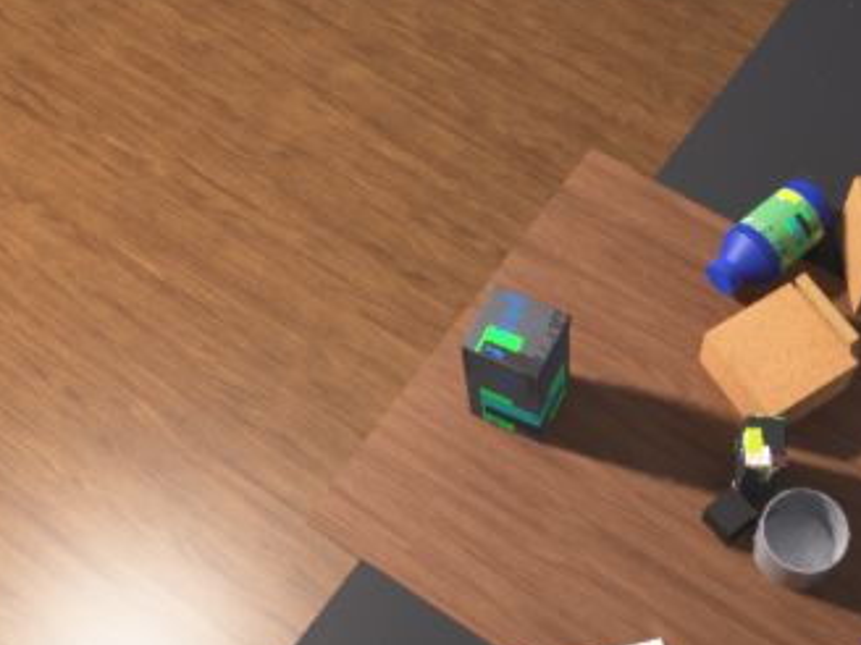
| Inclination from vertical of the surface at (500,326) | 90° |
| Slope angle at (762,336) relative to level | 0° |
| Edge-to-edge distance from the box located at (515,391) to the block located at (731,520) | 13.9 cm |
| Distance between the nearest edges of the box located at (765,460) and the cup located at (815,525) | 1.0 cm |
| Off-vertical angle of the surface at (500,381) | 0° |
